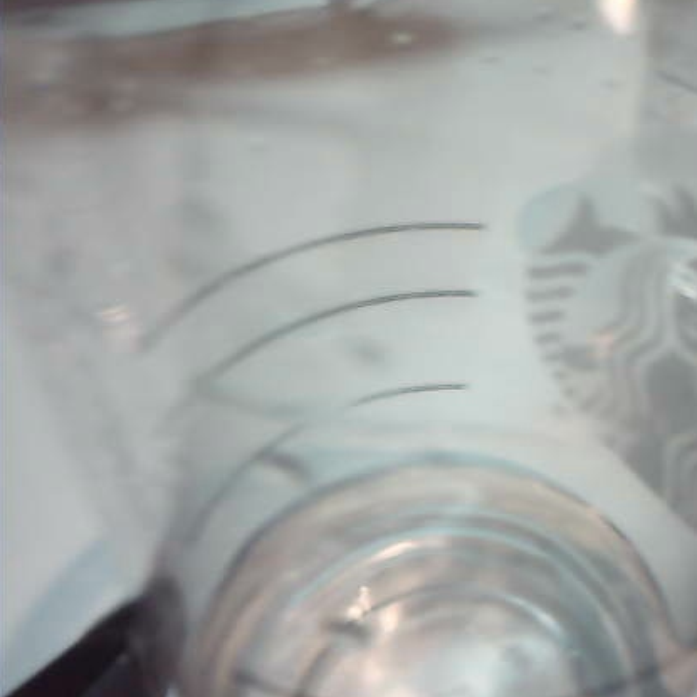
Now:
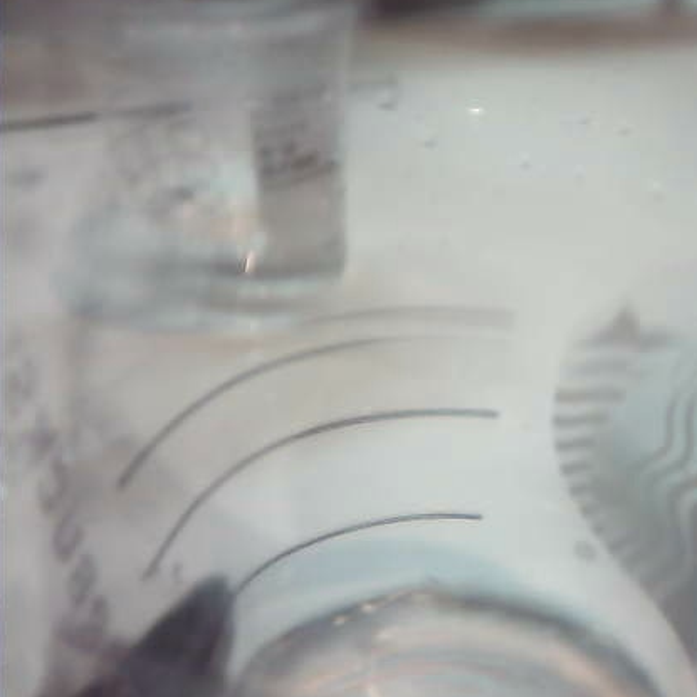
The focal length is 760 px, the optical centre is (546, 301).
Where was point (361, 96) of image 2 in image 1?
out of view
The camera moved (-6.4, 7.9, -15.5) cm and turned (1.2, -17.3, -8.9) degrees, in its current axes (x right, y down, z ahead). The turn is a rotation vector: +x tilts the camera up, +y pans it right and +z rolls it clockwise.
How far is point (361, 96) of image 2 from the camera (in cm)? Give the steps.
Same point in image 1: out of view, so can't triangulate
Depth ≈ 45.2 cm
